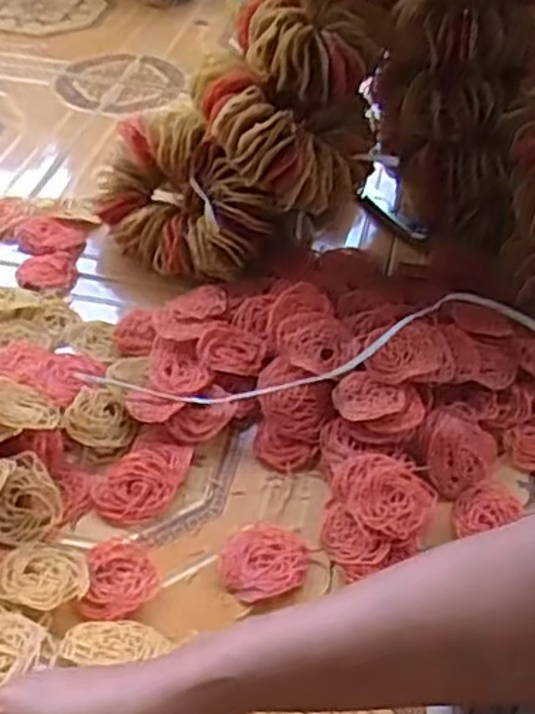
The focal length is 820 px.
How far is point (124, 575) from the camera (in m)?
0.576
